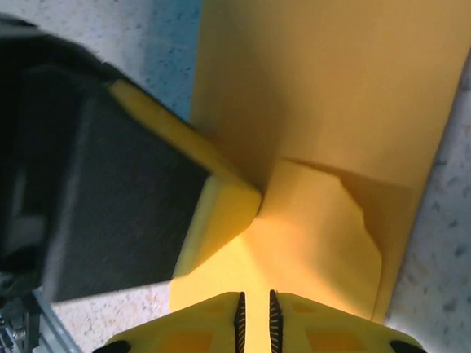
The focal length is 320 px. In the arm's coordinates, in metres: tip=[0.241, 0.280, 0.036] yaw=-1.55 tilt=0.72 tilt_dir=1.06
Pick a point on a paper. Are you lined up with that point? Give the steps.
Paper: at (341, 96)
Spot straight below the gripper: (303, 277)
Offset right in the picture ≈ 0.013 m
Offset up in the picture ≈ 0.062 m
Picture right, in the arm's axes = (cos(yaw), sin(yaw)) = (cos(-1.55), sin(-1.55)) = (0.021, -1.000)
Picture up, in the arm's axes = (-sin(yaw), cos(yaw)) = (1.000, 0.021)
Move = offset right × picture right + offset up × picture up = 0.013 × (0.021, -1.000) + 0.062 × (1.000, 0.021) = (0.062, -0.012) m
Target = tip + move = (0.241, 0.280) + (0.062, -0.012) = (0.303, 0.268) m
Length of the move = √(0.062² + (-0.012)²) = 0.063 m
Lined up (within 0.02 m)? 0.063 ≥ 0.02, so no
